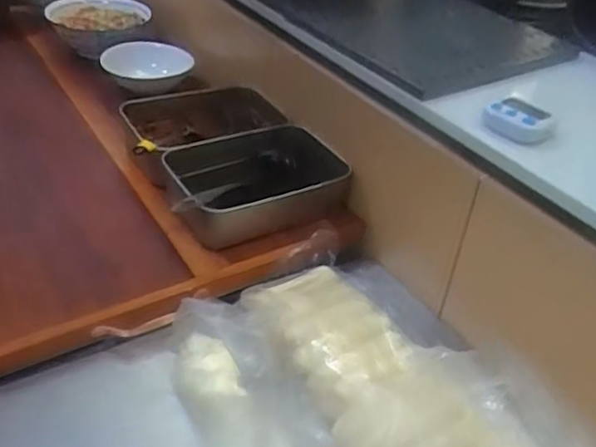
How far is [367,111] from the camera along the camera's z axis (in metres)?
0.866

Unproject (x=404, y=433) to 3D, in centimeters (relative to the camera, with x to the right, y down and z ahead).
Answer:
(8.5, 16.7, 49.4)

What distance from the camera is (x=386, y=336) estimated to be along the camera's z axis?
2.033ft

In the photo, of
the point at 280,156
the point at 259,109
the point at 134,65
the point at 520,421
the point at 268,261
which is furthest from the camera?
the point at 134,65

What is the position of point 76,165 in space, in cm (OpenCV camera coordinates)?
(-28.0, -7.3, 78.3)

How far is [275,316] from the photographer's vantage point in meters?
0.598

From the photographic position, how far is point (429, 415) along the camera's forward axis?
495mm

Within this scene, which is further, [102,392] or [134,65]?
[134,65]

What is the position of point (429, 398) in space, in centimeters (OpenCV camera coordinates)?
(10.5, 14.0, 49.7)

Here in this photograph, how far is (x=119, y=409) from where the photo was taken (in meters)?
0.571

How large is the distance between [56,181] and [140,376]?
0.313 metres

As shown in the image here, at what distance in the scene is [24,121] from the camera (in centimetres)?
83.9

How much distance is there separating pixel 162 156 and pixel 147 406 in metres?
0.293

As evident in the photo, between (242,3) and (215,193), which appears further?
(242,3)

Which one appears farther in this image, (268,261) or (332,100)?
(332,100)

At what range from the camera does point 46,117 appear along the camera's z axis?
2.783ft

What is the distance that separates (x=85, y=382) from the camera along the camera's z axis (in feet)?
1.935

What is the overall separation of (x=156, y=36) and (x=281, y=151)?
0.441m

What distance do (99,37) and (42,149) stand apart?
0.335 metres

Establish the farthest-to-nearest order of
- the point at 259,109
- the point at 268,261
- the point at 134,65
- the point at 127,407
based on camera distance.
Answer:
the point at 134,65 → the point at 259,109 → the point at 268,261 → the point at 127,407

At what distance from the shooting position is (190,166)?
77.2cm

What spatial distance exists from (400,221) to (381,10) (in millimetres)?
324

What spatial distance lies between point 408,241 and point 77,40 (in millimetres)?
642
